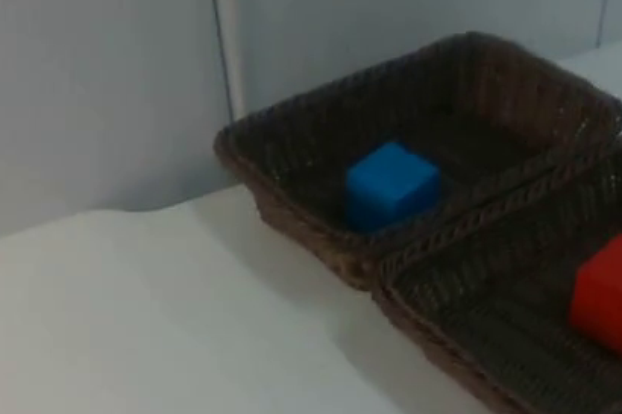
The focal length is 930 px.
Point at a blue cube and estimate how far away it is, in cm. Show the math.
Pixel: (392, 184)
Edge pixels: (346, 207), (432, 164)
Size in pixels = sqrt((432 - 346)^2 + (207 - 164)^2) = 96 px
Physical size: about 7.1 cm
Depth = focal length * physical size / size in pixels = 930 * 7.1 / 96 = 68.8 cm
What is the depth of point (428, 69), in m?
0.80
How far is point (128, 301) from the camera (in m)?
0.68
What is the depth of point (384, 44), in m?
0.82
